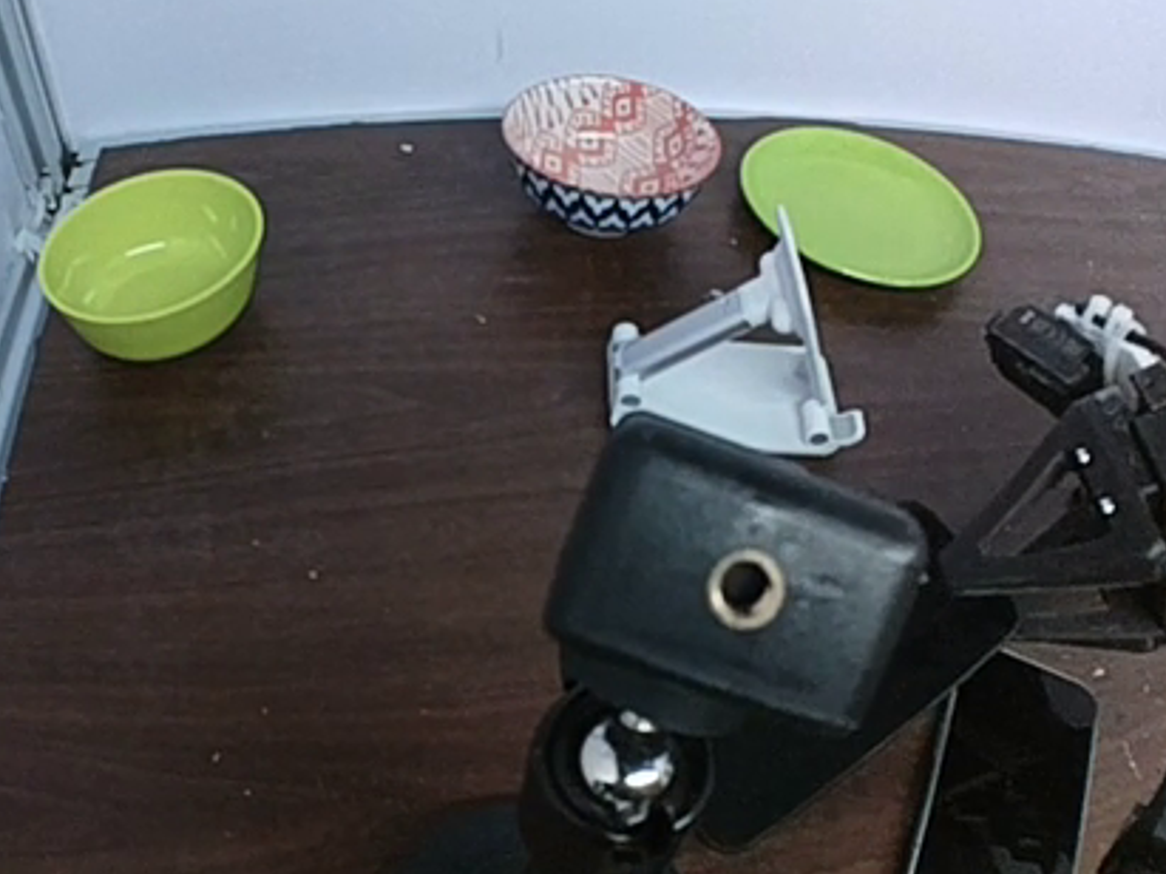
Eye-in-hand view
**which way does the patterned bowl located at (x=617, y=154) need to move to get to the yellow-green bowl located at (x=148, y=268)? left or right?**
left

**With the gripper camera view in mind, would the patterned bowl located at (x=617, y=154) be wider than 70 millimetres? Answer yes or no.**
yes

